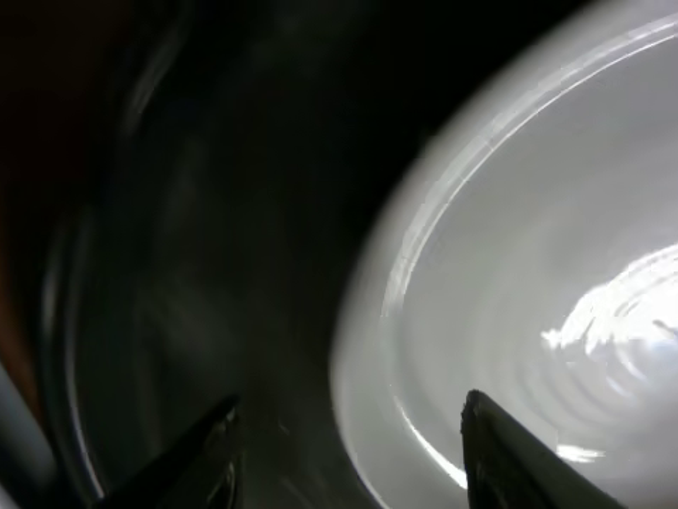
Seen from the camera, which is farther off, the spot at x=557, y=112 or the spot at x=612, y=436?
Looks like the spot at x=612, y=436.

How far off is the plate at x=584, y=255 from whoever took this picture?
It's 113 mm away.

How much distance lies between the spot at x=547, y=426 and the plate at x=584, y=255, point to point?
60 mm or so.

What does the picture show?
A close-up of a shiny white rounded dish by a larger dark, glossy round item, with black gripper tips at the bottom edge.

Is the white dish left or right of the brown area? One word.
Right

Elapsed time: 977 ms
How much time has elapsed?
977 ms

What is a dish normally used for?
Holding or serving food

